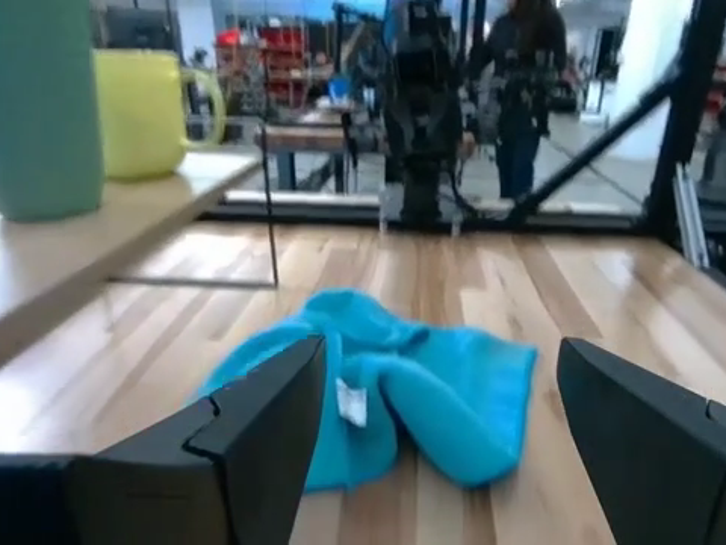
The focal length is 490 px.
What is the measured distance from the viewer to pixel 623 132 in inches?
25.58

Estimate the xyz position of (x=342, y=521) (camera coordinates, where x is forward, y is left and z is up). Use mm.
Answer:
(276, 11, -140)

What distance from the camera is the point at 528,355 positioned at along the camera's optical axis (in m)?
0.418

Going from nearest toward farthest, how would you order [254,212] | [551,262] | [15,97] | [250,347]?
1. [15,97]
2. [250,347]
3. [551,262]
4. [254,212]

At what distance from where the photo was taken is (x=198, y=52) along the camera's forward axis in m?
5.141

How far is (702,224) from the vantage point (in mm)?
634

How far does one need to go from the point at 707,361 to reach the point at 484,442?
265mm

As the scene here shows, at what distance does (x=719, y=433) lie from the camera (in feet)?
0.197

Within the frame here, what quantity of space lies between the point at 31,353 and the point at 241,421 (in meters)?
0.460

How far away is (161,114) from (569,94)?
0.422 m

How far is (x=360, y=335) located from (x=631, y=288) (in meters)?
0.345

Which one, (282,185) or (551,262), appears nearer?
(551,262)

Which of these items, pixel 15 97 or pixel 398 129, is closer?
pixel 15 97

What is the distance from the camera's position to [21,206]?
29.7 centimetres

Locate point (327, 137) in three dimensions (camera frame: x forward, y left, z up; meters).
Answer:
(1.715, 0.120, 0.468)

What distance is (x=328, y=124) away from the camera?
1.879 metres

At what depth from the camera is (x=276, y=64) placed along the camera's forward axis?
197.69 inches
